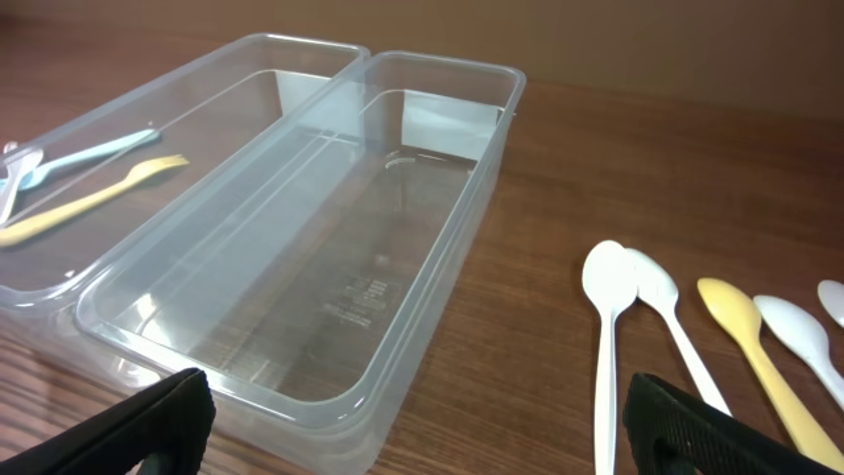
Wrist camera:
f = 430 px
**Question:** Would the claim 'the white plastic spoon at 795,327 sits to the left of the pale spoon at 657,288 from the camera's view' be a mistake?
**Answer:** yes

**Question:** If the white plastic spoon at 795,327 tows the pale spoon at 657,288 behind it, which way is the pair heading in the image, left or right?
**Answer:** right

